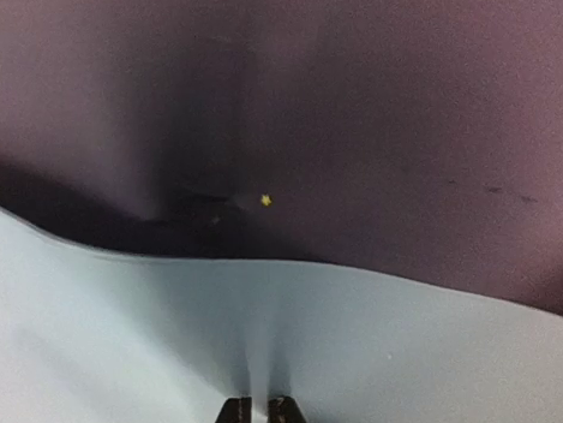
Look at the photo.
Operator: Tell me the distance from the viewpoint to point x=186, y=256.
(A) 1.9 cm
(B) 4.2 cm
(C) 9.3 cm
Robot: C
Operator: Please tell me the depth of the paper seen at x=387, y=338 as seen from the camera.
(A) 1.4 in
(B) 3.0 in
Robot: B
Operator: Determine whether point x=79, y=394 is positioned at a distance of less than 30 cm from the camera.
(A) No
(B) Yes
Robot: B
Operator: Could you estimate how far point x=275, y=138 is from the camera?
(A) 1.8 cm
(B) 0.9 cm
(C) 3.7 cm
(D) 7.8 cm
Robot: D
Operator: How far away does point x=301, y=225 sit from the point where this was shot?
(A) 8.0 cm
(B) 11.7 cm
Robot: A
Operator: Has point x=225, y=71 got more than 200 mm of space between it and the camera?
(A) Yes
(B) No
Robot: B
